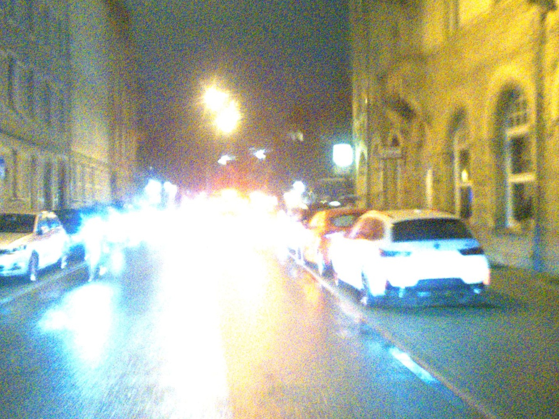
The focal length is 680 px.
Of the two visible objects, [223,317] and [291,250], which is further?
[291,250]

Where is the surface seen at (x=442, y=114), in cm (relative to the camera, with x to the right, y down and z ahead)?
(451, -251, 1903)

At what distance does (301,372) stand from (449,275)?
4146 millimetres

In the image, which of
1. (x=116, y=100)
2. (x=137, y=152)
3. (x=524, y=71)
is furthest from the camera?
(x=137, y=152)

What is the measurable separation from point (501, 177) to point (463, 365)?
9.11 metres

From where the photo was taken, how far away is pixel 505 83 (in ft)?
48.7

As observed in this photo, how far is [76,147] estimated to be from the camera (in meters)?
39.1

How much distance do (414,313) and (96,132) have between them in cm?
3892

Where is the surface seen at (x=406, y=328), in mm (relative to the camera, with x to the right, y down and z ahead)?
(1666, 1492, 9026)

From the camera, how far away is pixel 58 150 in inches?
1371

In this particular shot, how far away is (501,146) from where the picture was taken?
1509cm

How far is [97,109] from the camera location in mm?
45851

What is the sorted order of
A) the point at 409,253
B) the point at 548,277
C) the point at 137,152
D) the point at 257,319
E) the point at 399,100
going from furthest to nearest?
the point at 137,152
the point at 399,100
the point at 548,277
the point at 409,253
the point at 257,319

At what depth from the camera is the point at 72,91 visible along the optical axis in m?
38.4

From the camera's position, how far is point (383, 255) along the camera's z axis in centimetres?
1043

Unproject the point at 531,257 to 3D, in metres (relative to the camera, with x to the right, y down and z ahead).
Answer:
(4.96, 0.91, 13.62)

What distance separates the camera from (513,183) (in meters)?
15.5

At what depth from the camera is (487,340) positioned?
7.88m

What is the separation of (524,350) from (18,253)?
1070cm

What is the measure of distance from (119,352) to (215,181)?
69607 mm

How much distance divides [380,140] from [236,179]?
5046 centimetres

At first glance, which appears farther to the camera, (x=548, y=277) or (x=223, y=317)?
(x=548, y=277)

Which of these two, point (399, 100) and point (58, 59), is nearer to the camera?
point (399, 100)
